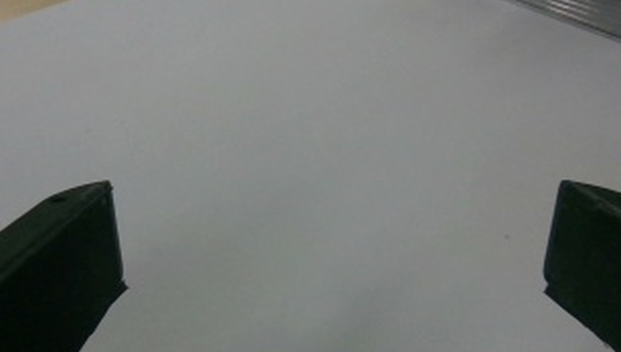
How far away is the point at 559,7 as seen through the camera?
34.6 centimetres

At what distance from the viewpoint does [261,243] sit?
19.8 centimetres

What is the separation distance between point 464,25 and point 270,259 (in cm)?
24.4

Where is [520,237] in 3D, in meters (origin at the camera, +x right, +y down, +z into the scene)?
(0.096, 0.028, 0.205)

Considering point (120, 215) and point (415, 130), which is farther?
point (415, 130)

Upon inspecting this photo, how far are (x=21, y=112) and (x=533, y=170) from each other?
0.954ft

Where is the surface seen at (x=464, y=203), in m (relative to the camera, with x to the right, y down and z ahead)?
(0.075, 0.013, 0.217)

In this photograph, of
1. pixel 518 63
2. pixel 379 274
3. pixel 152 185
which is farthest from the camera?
pixel 518 63

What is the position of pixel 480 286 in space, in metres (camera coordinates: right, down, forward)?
(0.071, 0.046, 0.188)

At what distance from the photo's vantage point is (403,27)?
0.33 meters

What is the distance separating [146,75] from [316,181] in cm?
14.0

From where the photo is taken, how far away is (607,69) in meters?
0.30

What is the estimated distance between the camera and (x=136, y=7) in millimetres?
339

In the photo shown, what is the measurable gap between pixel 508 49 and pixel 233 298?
25.5 centimetres

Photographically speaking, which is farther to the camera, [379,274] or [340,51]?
[340,51]

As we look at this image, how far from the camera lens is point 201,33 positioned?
315mm

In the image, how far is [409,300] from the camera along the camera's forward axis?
0.599 feet

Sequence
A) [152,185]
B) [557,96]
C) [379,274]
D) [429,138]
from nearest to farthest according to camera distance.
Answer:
[379,274]
[152,185]
[429,138]
[557,96]

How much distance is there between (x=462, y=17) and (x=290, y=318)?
0.27 m

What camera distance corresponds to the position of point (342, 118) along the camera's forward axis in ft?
0.84

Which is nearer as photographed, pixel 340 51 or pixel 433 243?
pixel 433 243

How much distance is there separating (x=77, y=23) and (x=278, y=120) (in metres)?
0.19

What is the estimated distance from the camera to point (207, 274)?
187 millimetres
